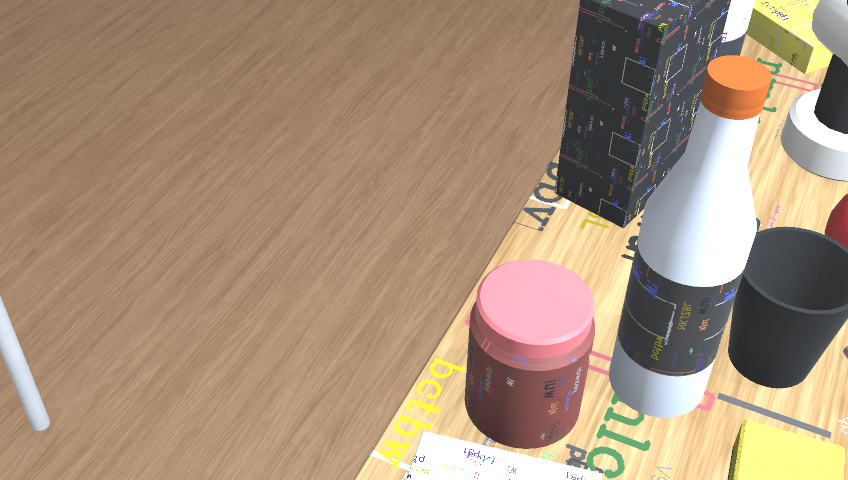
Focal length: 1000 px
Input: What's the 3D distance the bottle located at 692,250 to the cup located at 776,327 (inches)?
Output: 4.2 inches
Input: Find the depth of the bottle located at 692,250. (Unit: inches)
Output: 20.5 inches
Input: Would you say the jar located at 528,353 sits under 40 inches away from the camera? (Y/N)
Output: Y
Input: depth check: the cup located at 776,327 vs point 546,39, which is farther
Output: point 546,39
